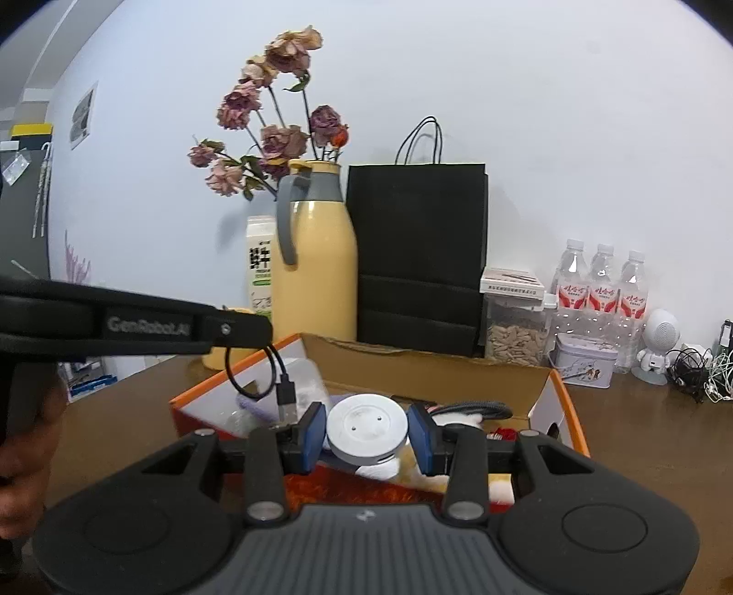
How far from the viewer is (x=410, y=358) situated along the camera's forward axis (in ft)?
1.322

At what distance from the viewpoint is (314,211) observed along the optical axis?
0.467 meters

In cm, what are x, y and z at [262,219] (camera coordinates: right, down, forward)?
(-20.3, -21.7, 61.5)

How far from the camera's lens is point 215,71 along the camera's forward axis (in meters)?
0.732

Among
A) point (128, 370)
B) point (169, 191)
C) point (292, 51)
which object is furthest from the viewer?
point (128, 370)

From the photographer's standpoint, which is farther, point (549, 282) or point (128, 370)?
point (128, 370)

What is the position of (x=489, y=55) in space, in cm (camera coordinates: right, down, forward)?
(24.5, -54.9, 47.9)

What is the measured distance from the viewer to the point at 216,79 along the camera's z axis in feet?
2.425

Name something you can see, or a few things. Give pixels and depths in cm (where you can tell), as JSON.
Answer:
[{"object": "round white disc", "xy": [362, 435], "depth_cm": 12.9}, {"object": "cable", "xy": [286, 392]}]

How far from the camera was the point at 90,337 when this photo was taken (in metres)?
0.070

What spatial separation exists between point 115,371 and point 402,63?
174.5 centimetres

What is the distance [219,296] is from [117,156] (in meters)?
0.921

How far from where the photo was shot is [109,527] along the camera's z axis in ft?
0.132

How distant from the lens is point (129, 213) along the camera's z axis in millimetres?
1040

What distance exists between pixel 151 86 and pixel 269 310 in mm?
1127

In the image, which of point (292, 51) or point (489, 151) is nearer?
point (292, 51)

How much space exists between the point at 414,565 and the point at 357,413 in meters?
0.094

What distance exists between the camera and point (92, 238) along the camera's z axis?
1.230 metres
